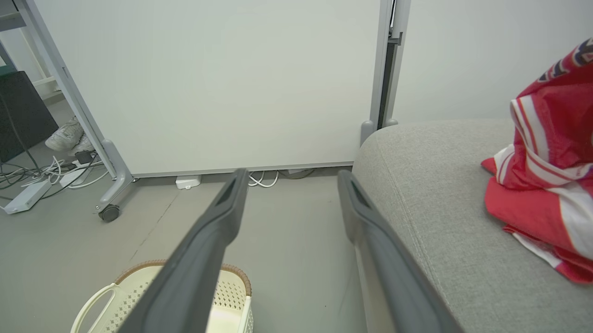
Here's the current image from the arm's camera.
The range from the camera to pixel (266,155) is 33 in.
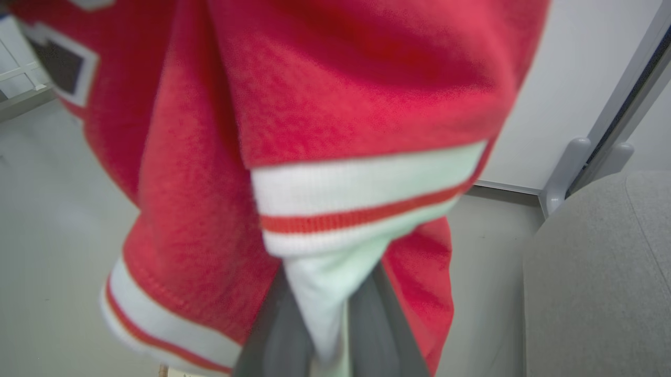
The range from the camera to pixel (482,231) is 26 in.
